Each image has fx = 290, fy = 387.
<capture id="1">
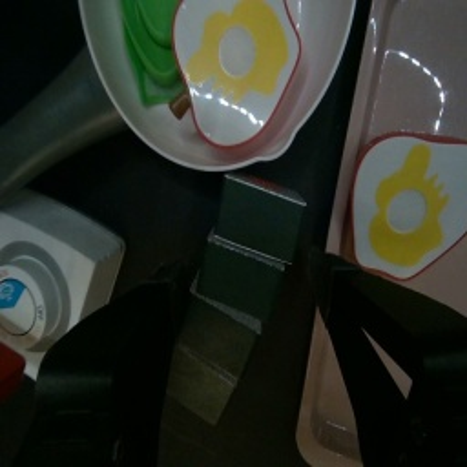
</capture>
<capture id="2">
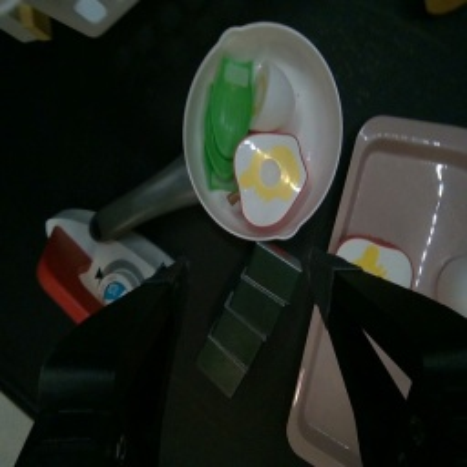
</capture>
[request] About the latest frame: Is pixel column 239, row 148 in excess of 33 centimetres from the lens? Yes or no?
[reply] No.
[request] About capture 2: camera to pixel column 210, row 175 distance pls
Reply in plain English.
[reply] The estimated depth of pixel column 210, row 175 from the camera is 19.2 centimetres.
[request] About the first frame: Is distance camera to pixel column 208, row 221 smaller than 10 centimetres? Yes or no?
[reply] No.
